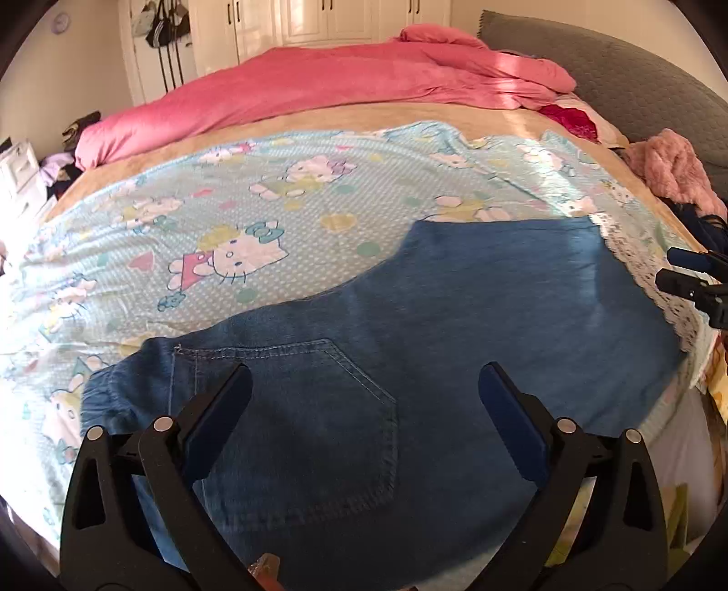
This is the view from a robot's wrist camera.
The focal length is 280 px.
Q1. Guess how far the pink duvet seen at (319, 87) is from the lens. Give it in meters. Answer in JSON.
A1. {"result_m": 0.546}

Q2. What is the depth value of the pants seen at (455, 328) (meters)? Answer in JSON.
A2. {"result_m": 0.173}

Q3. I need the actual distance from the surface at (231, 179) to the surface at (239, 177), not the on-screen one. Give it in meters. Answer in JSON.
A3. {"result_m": 0.011}

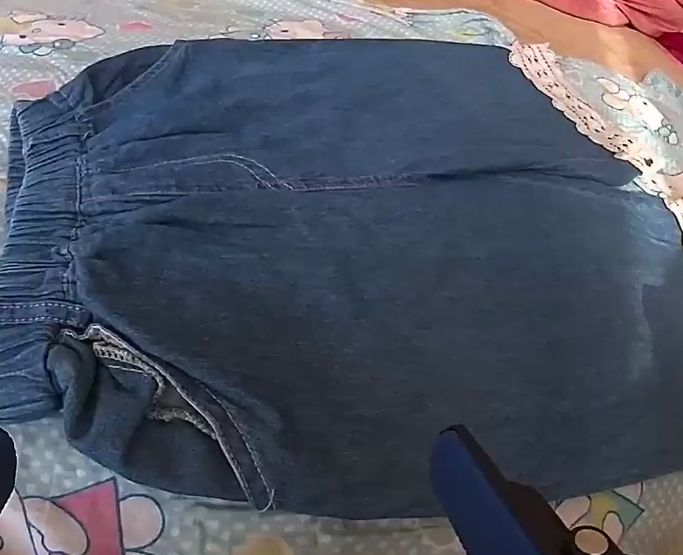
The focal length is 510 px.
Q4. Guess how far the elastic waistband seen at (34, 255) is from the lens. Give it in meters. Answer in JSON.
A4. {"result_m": 0.188}

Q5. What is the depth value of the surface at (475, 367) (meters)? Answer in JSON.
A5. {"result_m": 0.222}

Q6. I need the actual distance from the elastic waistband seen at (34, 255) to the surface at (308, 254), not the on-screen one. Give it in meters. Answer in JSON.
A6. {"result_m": 0.123}

